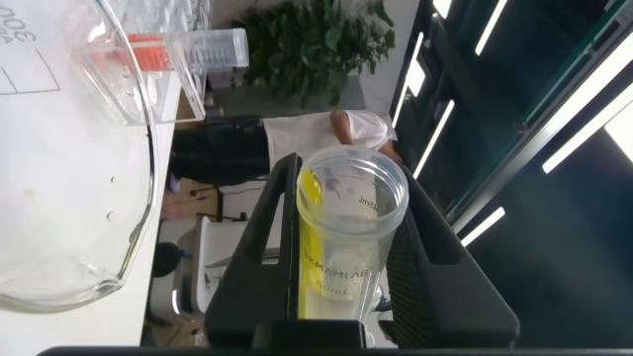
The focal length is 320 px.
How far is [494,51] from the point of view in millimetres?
4052

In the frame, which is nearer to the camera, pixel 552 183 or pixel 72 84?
pixel 72 84

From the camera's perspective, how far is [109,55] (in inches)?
11.07

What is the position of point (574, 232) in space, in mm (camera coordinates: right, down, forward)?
(2790, 553, 3405)

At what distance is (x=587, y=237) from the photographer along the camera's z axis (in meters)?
3.29

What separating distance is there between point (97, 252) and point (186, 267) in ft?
5.61

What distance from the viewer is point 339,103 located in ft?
11.10

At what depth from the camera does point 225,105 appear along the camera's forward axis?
3.33 metres

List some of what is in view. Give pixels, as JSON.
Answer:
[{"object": "tube", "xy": [351, 232]}]

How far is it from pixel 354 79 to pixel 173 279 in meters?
2.72

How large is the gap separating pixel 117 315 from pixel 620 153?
4071 millimetres

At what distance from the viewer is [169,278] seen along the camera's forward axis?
5.724ft

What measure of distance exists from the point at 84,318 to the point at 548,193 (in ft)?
14.63

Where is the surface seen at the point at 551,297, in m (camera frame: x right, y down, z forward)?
(2.773, 1.352, 3.708)

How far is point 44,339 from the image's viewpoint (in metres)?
0.19

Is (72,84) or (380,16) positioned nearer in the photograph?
(72,84)

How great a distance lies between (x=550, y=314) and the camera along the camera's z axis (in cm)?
373.7

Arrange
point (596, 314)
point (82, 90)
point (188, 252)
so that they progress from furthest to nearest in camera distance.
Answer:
1. point (596, 314)
2. point (188, 252)
3. point (82, 90)
